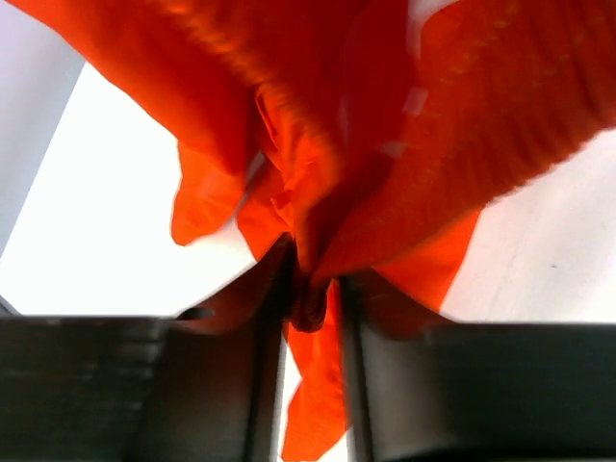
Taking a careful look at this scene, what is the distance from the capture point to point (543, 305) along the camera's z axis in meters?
0.209

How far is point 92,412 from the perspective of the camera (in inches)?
1.42

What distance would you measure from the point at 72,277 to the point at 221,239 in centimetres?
19.2

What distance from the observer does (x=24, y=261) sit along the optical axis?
43.1cm

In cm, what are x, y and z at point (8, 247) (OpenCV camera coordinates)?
(-37.0, 1.7, 45.2)

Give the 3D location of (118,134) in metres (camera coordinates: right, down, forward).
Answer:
(-0.219, -0.113, 0.422)

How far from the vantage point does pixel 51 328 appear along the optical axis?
3.9cm

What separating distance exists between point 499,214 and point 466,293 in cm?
5.3

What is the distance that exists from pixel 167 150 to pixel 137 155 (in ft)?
0.148

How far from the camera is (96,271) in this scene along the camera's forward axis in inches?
14.69

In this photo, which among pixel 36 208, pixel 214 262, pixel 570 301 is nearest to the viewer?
pixel 570 301

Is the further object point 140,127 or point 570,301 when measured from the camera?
point 140,127

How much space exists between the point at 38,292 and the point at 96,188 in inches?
5.10

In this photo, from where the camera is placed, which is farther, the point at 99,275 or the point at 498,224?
the point at 99,275

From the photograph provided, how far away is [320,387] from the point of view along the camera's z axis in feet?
0.810

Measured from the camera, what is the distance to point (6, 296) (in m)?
0.429

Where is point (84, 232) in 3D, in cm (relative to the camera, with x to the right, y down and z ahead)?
(-24.5, -0.1, 40.0)

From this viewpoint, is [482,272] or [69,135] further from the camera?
[69,135]

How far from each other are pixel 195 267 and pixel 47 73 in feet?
1.143

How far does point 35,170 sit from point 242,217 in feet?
1.172

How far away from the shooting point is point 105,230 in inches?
15.17

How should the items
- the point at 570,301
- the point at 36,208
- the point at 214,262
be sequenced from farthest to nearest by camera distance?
the point at 36,208, the point at 214,262, the point at 570,301

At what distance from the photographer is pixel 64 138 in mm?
470
